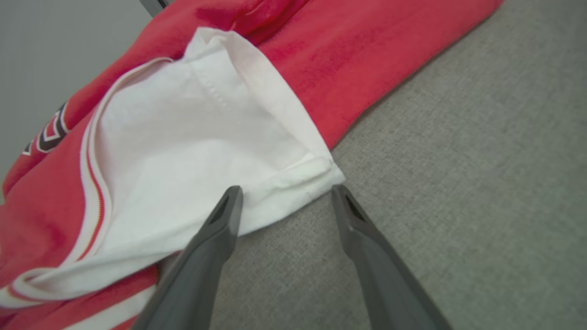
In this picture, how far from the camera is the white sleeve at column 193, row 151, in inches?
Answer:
4.3 inches.
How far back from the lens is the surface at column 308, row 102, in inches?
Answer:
4.5 inches.
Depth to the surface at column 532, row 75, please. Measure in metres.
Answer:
0.109 metres.
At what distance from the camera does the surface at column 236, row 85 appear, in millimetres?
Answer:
102 millimetres.
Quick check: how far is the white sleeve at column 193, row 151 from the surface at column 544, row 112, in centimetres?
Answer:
16.9 centimetres.
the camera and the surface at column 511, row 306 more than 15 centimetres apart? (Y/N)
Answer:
N.
